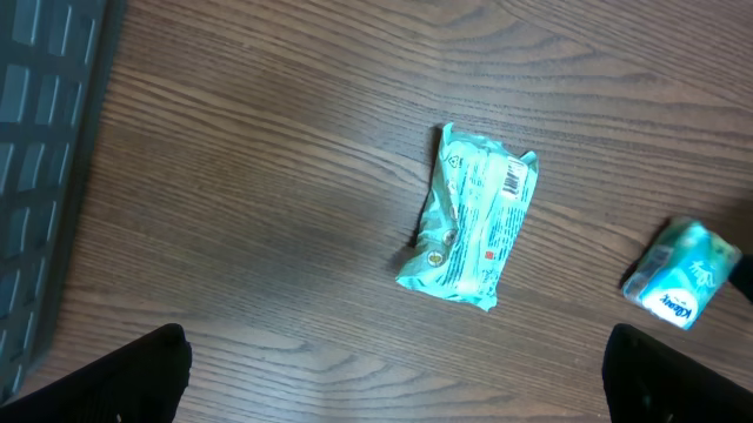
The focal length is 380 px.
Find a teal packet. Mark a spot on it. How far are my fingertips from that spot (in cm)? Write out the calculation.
Where the fingertips would meet: at (374, 348), depth ≈ 9.5 cm
Teal packet: at (485, 178), depth ≈ 26.9 cm
Ahead = object depth - fingertip depth = 26.9 - 9.5 = 17.4 cm
Right of the fingertips ≈ 7.6 cm
Down from the fingertips ≈ -5.8 cm
Distance = √(ahead² + right² + down²) = √(17.4² + 7.6² + (-5.8)²) = 19.9 cm
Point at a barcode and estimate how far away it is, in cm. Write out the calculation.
Pixel: (515, 166)
Opposite edges: (511, 197), (518, 161)
Apparent size = √((518 - 511)² + (197 - 161)²) = 37 px
Actual size ≈ 2.6 cm
Distance from the camera = focal length × actual size / apparent size = 380 × 2.6 / 37 = 26.7 cm
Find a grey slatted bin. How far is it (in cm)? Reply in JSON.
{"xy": [59, 33], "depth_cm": 18.9}
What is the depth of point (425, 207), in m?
0.29
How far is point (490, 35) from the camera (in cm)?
28.0
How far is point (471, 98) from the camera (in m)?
0.28
